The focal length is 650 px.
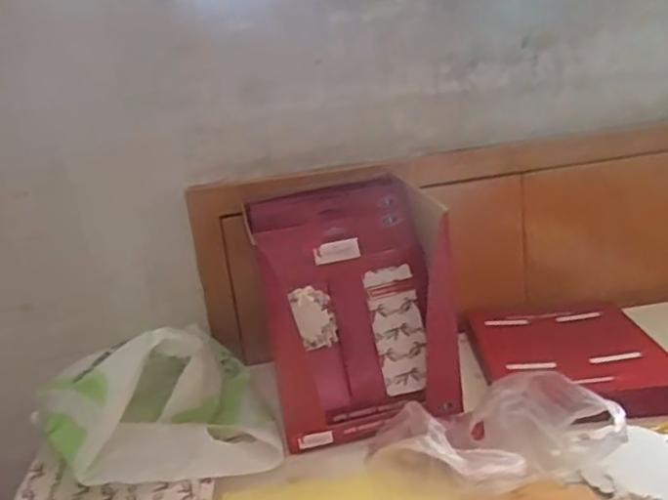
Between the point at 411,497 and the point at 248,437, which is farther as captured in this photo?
the point at 248,437

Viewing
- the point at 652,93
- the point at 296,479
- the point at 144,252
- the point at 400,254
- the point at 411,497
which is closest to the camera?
the point at 411,497

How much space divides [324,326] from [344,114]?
1.028ft

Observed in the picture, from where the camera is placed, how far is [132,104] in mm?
852

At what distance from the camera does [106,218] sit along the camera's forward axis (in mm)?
882

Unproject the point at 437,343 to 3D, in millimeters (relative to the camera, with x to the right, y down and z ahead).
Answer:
(112, 102, 711)

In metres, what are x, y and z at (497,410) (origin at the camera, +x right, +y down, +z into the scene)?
(0.152, 0.149, 0.607)

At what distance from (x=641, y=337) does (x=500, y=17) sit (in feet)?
1.517

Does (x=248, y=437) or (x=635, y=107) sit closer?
(x=248, y=437)

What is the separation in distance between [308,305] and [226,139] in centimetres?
26.2

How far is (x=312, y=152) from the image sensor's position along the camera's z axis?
893mm

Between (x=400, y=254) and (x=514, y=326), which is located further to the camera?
(x=514, y=326)

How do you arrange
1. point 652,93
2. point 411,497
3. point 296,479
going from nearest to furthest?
point 411,497
point 296,479
point 652,93

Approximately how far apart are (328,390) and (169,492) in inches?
8.35

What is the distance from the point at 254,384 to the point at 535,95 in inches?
22.42

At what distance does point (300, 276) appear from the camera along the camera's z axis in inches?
30.55

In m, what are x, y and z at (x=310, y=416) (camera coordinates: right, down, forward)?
(-0.025, 0.177, 0.692)

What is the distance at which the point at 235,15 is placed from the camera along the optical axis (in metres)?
0.820

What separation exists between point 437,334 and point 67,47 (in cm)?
58.0

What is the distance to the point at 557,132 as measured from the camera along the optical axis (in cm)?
97.1

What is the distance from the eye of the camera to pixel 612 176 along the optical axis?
101.1 cm

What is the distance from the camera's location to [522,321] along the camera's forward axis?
91.2 centimetres

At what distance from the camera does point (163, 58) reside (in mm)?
838
